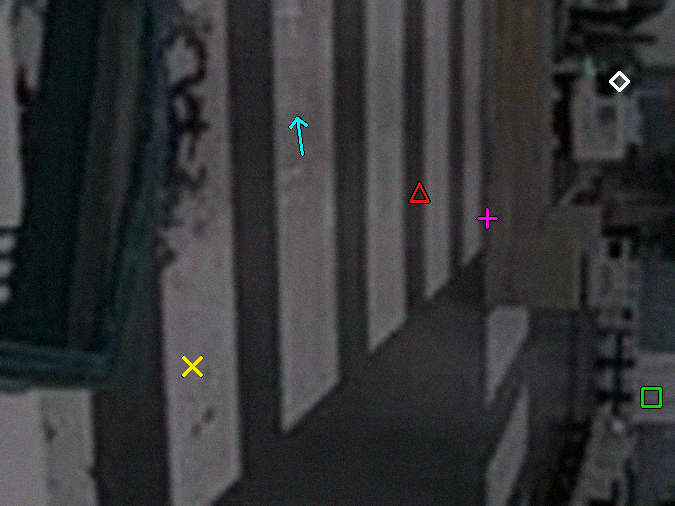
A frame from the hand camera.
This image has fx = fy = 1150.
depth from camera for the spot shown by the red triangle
The spot shown by the red triangle sits about 4.99 meters away.

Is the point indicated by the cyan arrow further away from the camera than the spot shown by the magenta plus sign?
No

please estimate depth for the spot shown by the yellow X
Close to 2.77 meters.

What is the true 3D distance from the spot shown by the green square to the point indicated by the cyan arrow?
It's about 10.40 meters.

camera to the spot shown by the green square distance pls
The camera is 12.88 meters from the spot shown by the green square.

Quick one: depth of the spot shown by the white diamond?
About 9.09 meters.

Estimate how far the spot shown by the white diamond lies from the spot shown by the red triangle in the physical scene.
~4.67 meters

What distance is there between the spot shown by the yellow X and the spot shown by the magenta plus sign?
Around 4.21 meters.

